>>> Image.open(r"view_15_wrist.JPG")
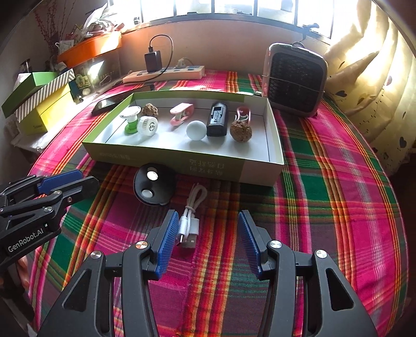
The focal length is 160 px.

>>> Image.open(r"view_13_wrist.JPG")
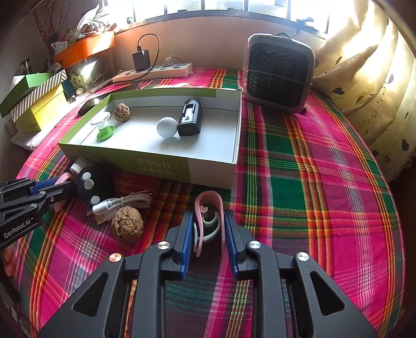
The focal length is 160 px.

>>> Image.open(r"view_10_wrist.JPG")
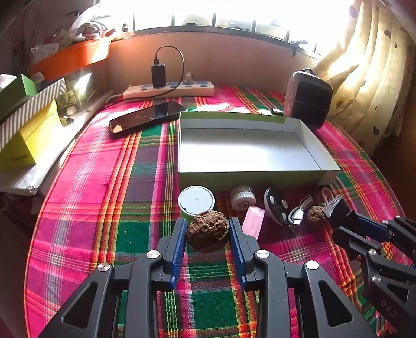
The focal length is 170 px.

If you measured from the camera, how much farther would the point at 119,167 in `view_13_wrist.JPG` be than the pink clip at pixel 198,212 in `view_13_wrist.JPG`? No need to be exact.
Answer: approx. 4 centimeters
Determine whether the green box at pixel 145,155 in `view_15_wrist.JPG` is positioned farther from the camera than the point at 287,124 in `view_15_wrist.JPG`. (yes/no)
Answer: no
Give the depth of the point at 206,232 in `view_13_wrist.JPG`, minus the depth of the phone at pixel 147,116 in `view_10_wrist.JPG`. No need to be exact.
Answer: -20 centimeters
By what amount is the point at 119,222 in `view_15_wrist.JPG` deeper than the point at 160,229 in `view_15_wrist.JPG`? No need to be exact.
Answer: approx. 5 centimeters
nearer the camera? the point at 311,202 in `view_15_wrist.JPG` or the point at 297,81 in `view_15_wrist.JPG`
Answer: the point at 311,202 in `view_15_wrist.JPG`
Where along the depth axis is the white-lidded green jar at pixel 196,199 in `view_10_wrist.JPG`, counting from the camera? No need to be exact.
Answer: approx. 15 centimeters
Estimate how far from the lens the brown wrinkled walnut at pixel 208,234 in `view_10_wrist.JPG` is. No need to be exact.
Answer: approx. 10 centimeters
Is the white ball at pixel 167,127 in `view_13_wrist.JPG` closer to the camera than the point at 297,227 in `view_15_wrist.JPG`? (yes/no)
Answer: no
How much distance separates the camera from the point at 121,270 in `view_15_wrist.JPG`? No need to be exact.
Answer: approx. 6 centimeters
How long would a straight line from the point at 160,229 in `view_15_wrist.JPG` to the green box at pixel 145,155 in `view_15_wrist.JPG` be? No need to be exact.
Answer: approx. 9 centimeters
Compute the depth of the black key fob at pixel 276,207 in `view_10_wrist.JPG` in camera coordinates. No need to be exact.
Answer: approx. 16 centimeters
